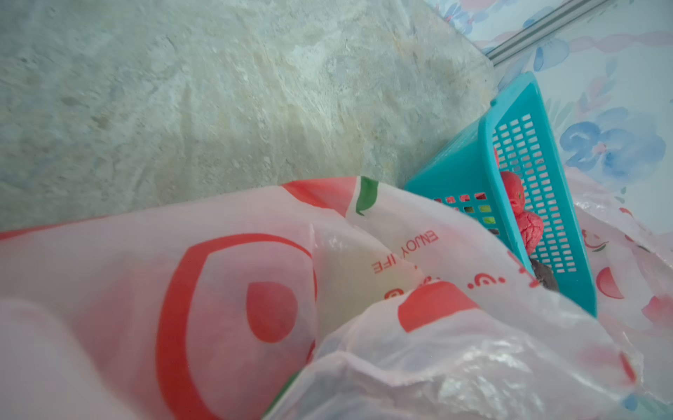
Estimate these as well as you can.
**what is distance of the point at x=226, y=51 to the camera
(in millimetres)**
166 millimetres.

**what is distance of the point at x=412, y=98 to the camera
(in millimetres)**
309 millimetres.

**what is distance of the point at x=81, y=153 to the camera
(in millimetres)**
115 millimetres.

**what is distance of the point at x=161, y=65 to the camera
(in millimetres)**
140 millimetres.

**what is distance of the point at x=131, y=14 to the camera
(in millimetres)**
135 millimetres.

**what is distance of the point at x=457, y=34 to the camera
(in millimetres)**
445 millimetres.

